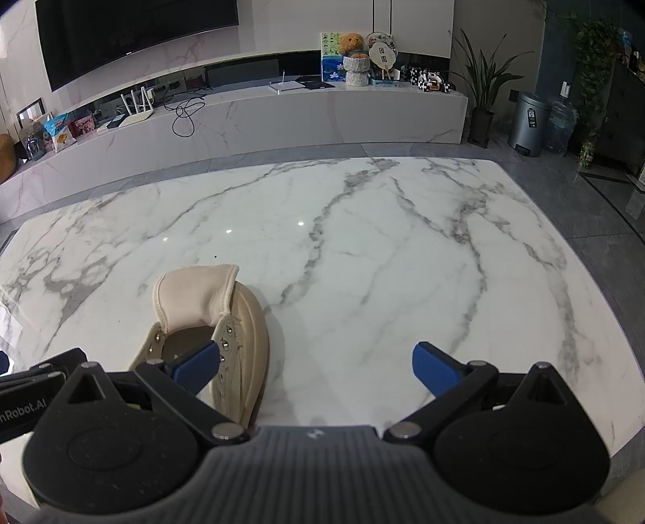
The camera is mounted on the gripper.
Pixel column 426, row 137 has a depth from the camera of 152 centimetres.
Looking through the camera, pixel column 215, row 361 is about 12 centimetres away.
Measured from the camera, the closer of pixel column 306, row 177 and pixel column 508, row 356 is pixel column 508, row 356.
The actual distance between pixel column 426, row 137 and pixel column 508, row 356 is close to 157 centimetres.
